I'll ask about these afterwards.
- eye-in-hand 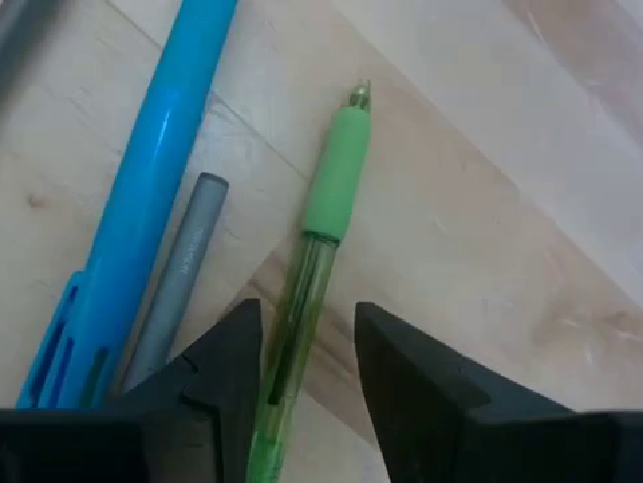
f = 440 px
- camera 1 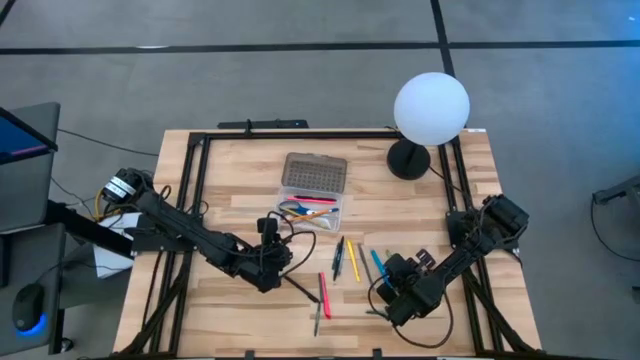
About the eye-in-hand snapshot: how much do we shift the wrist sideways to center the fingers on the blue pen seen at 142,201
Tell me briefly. Best guess: 0.035 meters to the left.
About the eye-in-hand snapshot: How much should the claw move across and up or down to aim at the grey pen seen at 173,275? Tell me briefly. Just 0.031 meters to the left and 0.017 meters up.
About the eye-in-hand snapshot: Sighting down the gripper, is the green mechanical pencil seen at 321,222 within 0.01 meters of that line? Nope.
